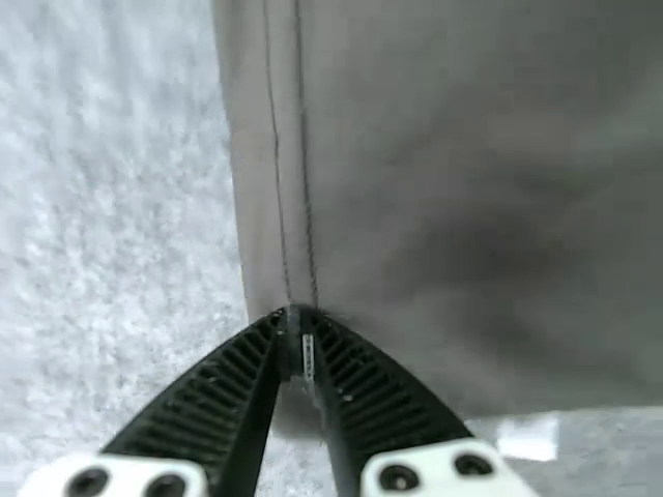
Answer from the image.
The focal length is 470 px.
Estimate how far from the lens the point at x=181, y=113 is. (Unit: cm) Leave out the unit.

11

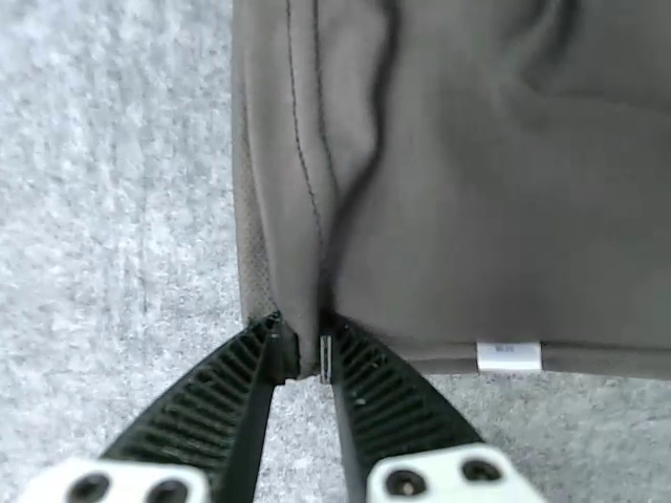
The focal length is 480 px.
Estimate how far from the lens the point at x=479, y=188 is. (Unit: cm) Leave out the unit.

13

